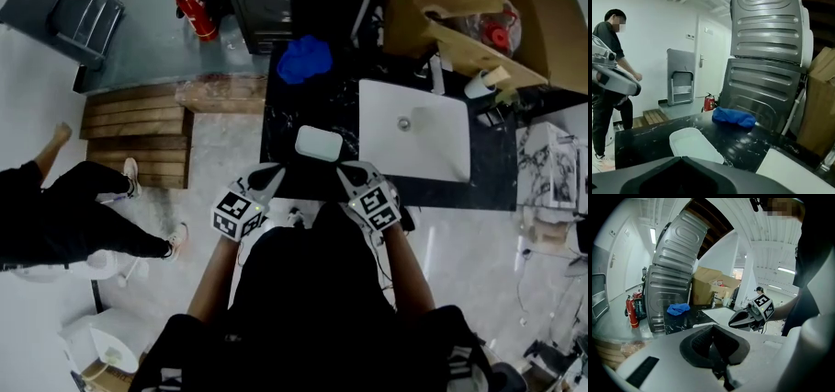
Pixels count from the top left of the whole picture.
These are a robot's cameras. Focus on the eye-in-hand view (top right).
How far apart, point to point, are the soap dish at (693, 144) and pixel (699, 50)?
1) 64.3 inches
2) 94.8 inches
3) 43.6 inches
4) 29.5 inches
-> 2) 94.8 inches
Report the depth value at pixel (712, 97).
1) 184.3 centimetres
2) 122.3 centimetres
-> 2) 122.3 centimetres
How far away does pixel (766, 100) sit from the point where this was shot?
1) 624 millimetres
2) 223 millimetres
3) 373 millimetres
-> 1) 624 millimetres
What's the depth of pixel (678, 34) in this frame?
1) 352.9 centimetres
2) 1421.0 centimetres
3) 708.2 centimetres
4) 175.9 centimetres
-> 4) 175.9 centimetres
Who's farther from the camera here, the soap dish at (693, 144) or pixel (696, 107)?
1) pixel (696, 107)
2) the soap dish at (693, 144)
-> 1) pixel (696, 107)
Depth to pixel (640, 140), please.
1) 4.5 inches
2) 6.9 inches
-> 2) 6.9 inches
